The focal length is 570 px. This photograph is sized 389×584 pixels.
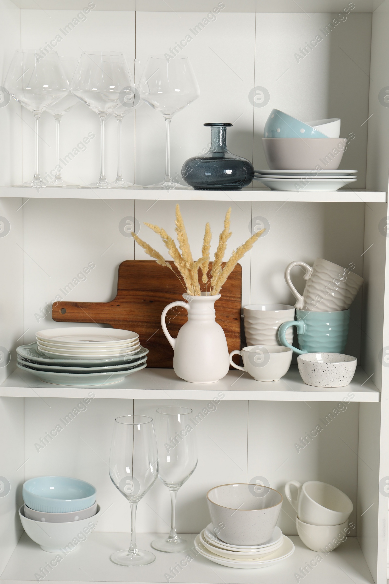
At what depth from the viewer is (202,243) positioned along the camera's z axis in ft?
4.32

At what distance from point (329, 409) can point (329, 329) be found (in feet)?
0.77

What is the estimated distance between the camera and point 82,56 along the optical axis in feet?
3.71

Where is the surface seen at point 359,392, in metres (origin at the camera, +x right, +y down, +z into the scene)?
(0.33, 0.20, 1.12)

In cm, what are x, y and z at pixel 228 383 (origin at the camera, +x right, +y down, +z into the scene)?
(7, 19, 118)

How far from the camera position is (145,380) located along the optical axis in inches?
47.4

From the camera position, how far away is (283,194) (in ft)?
3.59

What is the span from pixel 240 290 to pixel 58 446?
577 millimetres

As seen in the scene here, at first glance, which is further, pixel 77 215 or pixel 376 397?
pixel 77 215

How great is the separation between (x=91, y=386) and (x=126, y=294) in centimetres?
26

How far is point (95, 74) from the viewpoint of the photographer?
3.67ft

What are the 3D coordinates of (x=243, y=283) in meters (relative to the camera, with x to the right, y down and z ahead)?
(0.11, -0.02, 1.33)

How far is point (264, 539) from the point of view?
1.21 m

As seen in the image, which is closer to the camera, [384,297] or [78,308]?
[384,297]

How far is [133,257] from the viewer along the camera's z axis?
1.33 m

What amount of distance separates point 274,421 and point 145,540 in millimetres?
414

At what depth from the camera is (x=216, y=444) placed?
1.36 m

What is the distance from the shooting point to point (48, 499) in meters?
1.23

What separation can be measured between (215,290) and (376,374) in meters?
0.37

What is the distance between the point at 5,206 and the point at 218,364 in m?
0.55
